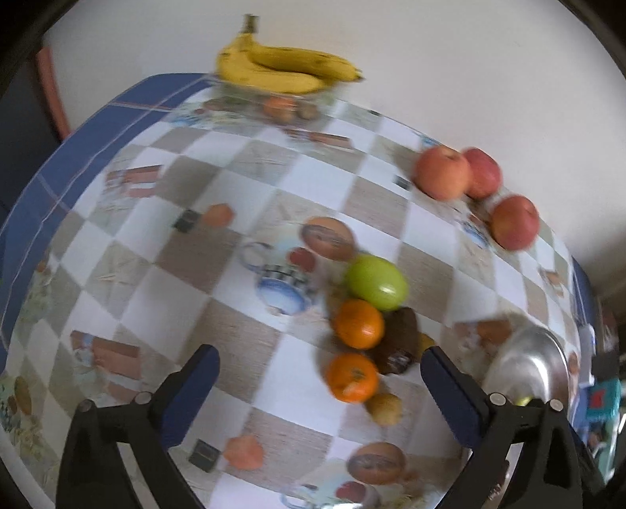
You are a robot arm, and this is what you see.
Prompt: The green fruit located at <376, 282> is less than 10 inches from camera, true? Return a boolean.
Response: True

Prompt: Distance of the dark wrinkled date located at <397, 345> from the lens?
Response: 6.0 inches.

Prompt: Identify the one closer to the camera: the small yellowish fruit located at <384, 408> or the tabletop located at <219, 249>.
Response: The small yellowish fruit.

